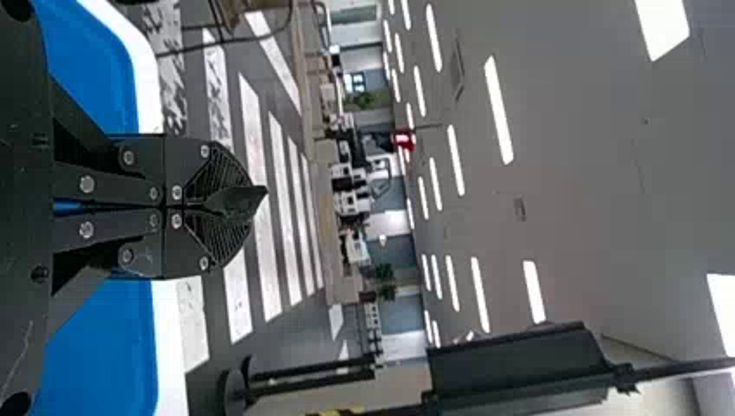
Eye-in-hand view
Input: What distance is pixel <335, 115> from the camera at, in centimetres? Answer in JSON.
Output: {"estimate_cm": 802.0}
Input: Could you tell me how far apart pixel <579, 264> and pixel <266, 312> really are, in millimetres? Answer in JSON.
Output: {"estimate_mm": 2631}
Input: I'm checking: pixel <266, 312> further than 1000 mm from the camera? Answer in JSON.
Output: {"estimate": true}
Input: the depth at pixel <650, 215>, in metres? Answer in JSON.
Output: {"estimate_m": 2.246}
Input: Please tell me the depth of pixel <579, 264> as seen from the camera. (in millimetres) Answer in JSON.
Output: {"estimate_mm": 3121}
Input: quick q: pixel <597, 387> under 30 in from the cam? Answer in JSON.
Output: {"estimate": false}
